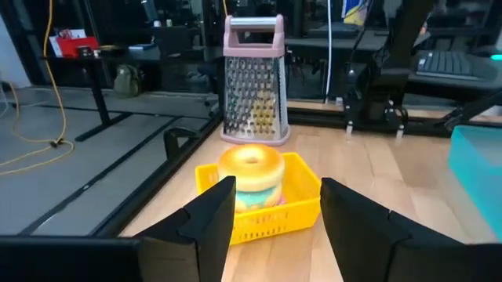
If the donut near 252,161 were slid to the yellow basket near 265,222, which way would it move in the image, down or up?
Down
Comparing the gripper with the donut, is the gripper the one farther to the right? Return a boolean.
True
